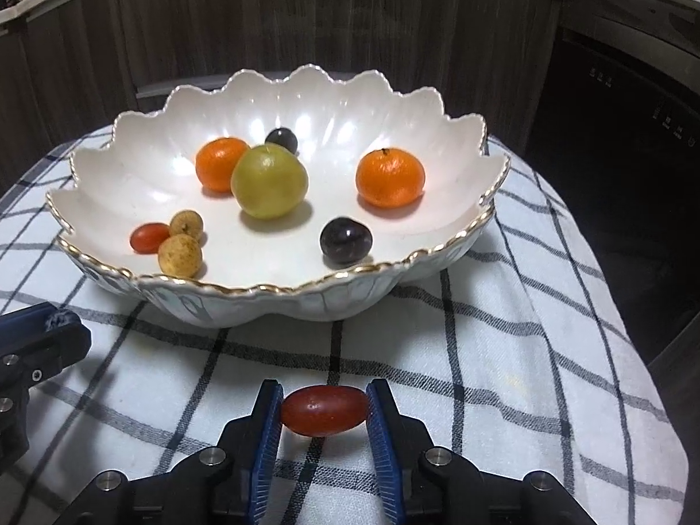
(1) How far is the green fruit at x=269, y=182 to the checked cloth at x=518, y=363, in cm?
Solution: 16.8 centimetres
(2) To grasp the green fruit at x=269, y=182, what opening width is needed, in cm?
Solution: 4.3 centimetres
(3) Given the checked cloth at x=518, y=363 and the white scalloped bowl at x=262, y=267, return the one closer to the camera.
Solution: the checked cloth
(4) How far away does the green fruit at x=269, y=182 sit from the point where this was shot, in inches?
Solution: 7.7 inches
